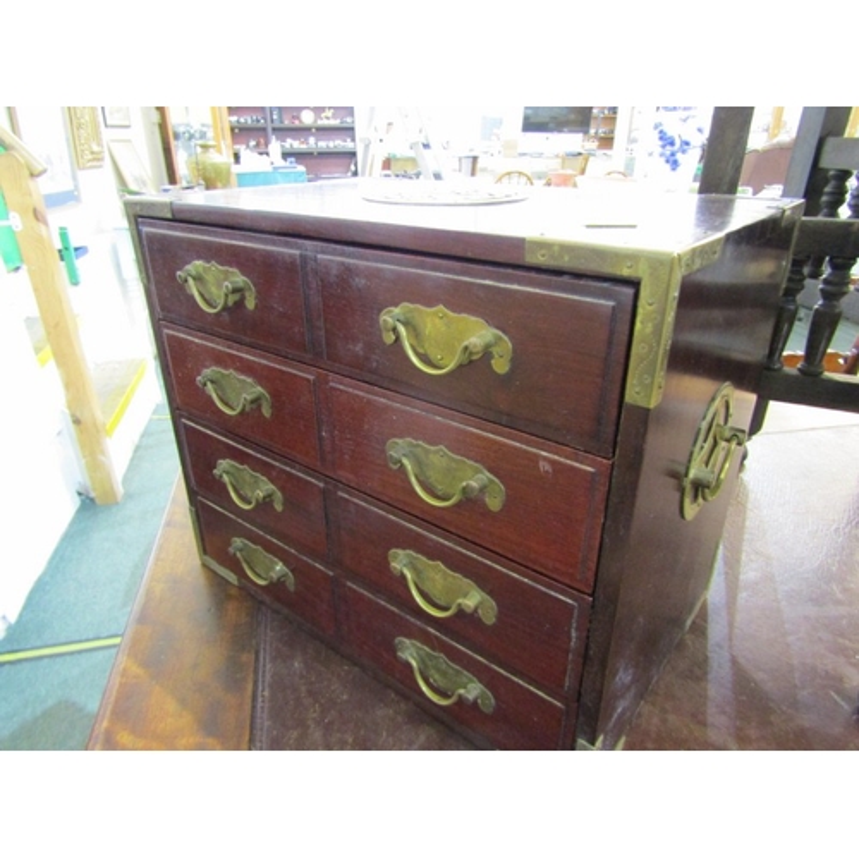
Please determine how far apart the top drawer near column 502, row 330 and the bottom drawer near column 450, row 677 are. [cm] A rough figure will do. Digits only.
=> 24
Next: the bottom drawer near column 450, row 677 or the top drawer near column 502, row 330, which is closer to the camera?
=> top drawer
